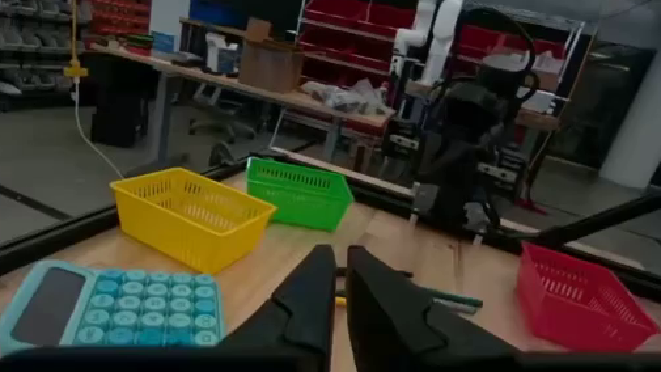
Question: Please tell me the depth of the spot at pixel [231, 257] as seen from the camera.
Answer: 0.44m.

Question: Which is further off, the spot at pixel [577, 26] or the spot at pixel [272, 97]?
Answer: The spot at pixel [577, 26].

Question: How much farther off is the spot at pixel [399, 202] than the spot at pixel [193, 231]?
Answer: 0.36m.

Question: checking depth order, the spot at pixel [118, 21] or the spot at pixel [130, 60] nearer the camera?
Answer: The spot at pixel [130, 60].

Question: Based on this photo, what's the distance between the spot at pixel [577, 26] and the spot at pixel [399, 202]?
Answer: 4.52m.

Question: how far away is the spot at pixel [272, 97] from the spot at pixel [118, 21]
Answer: 3.02m.

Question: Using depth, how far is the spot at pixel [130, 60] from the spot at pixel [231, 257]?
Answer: 3.16m.

